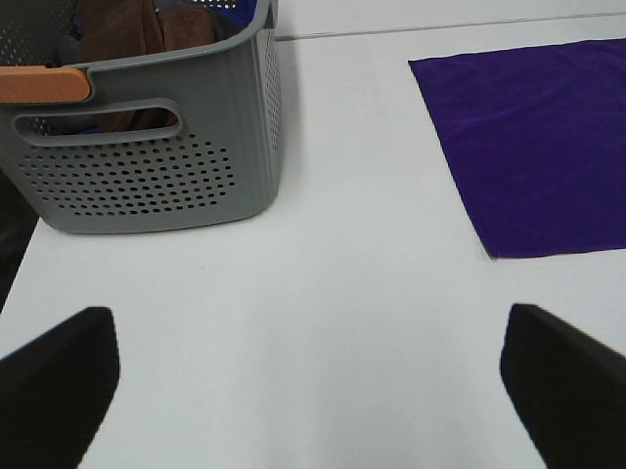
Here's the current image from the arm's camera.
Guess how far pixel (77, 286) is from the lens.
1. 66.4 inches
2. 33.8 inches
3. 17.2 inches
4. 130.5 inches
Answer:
3.
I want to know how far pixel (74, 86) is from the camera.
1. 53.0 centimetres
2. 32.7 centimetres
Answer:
2.
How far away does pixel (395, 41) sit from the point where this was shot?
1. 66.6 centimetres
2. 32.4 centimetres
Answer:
1.
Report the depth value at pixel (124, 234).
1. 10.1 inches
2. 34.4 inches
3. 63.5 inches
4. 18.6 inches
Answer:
4.
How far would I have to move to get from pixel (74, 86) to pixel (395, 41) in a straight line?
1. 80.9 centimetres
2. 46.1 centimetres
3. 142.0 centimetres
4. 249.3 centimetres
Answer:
2.
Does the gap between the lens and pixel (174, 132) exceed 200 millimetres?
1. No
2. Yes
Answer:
2.
